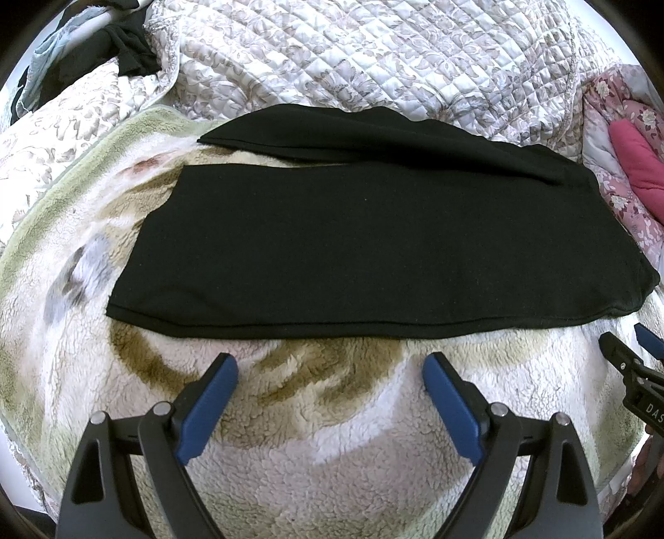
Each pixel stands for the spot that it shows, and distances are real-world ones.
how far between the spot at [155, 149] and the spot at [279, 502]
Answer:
37 cm
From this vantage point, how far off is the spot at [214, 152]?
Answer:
21 cm
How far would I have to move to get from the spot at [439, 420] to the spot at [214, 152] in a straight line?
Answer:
27 cm
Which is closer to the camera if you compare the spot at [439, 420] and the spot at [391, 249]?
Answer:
The spot at [439, 420]
